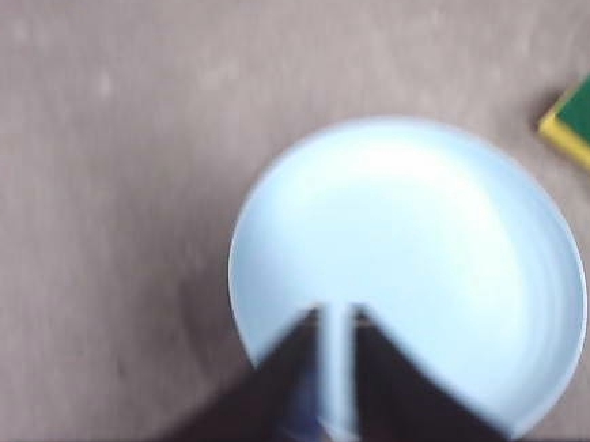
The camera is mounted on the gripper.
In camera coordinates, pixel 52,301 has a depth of 0.356 meters.
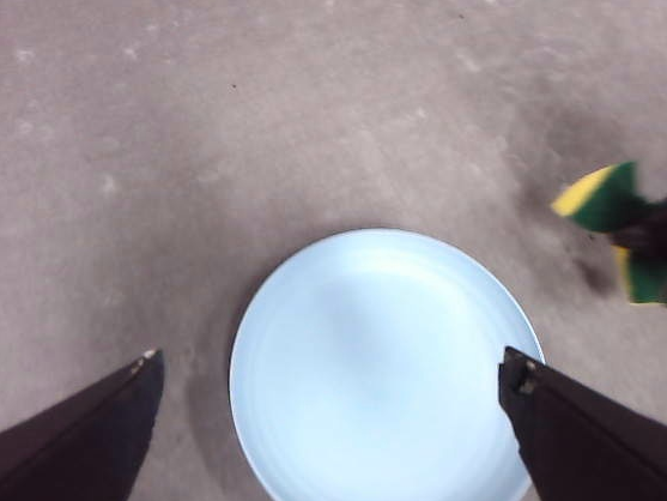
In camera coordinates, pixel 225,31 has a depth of 0.476 meters.
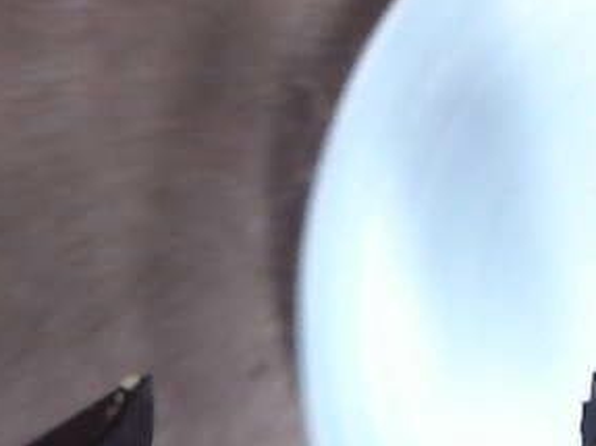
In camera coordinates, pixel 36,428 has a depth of 0.190 meters.
